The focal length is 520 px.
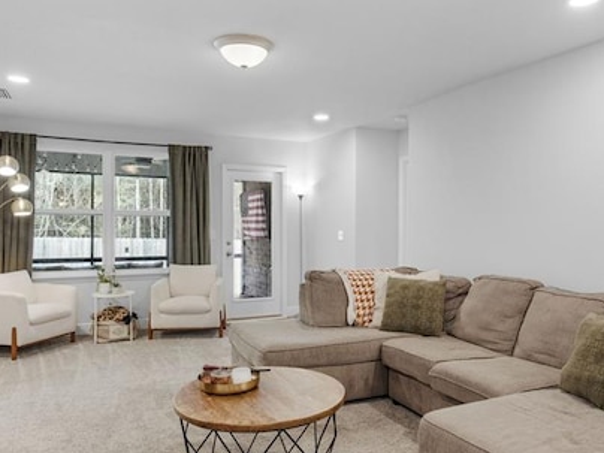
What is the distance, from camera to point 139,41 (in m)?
3.48

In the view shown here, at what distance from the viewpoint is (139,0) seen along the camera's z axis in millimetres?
2865

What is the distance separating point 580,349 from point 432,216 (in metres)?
2.46

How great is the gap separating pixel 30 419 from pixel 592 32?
433 cm

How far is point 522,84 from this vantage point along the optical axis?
3858 mm

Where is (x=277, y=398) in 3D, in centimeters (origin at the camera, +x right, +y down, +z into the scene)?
(-11, 80, 242)

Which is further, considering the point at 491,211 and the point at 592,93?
the point at 491,211

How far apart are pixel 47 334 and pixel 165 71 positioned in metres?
2.97

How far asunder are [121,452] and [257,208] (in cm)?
466

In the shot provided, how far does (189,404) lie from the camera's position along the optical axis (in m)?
2.37

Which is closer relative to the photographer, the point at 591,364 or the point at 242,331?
the point at 591,364

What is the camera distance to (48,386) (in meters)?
4.19

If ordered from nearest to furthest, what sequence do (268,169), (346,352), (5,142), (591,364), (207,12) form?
(591,364) → (207,12) → (346,352) → (5,142) → (268,169)

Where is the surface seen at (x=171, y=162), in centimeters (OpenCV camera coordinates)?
(-164, -81, 666)

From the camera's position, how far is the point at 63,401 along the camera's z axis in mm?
3830

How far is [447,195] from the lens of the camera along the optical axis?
4.58m

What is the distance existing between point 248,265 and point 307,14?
4729mm

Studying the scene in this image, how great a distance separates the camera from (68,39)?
347cm

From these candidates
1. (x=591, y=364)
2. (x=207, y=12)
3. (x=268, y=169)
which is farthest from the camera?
(x=268, y=169)

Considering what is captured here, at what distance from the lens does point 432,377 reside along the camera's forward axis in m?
3.06

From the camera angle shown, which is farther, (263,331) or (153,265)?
(153,265)

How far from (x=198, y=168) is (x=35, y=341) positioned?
9.02 feet

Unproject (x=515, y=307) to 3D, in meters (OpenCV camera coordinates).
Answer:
(1.42, 0.54, 3.41)
